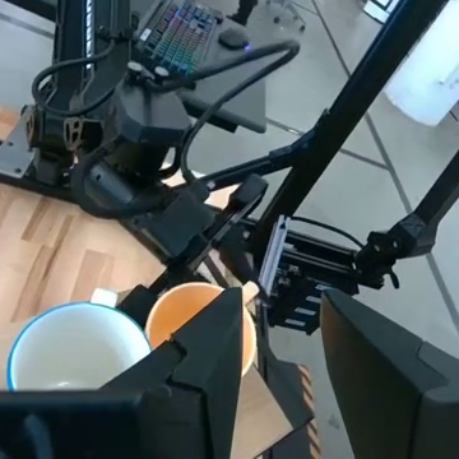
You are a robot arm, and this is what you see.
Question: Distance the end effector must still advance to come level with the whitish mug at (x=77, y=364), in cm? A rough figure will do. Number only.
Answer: 15

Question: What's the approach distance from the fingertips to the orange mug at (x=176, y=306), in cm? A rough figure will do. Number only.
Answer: 19

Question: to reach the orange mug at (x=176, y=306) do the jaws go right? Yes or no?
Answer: no

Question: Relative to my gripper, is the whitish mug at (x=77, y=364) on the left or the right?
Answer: left

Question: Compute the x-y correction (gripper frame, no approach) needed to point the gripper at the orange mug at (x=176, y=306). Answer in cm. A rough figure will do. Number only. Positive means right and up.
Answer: [-7, -11]

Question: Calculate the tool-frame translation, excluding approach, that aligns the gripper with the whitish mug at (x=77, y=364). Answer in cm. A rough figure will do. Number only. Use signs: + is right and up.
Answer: [-13, -13]

